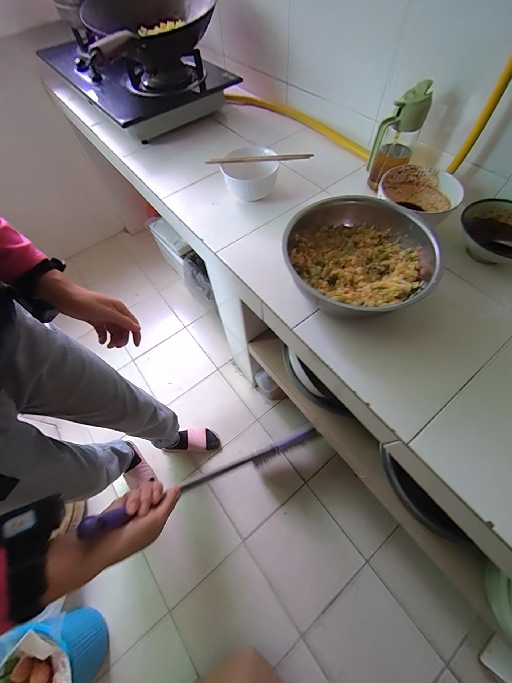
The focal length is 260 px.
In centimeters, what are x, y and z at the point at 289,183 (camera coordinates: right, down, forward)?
(9.3, -43.8, 73.2)

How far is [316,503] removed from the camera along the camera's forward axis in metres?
1.002

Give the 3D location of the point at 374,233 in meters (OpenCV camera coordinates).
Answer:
(0.241, -0.220, 0.537)

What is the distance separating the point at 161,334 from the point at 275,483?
0.909 metres

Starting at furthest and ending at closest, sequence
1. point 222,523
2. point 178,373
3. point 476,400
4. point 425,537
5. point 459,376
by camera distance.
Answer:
point 178,373 → point 222,523 → point 425,537 → point 476,400 → point 459,376

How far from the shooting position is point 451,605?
83.8 centimetres

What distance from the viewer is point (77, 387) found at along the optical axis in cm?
54.4

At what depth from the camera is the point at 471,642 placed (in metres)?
0.798

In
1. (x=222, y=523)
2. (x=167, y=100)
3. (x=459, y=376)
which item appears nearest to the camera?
(x=459, y=376)

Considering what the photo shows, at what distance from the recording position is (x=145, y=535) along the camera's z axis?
33.4 cm

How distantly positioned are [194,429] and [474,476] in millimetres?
911

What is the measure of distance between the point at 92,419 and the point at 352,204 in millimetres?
753

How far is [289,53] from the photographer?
0.766 m

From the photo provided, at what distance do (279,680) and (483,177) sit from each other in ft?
4.488

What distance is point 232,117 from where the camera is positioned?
0.927 metres

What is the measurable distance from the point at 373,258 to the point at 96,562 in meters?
0.619

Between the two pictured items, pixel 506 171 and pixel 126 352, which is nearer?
pixel 506 171

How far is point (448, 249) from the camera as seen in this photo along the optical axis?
0.554m

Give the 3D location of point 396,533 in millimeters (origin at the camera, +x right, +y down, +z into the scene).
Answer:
(497, 679, 933)

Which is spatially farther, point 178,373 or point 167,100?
point 178,373

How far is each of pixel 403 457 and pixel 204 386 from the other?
935mm

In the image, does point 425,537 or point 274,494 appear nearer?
point 425,537

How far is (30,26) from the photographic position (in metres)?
0.977
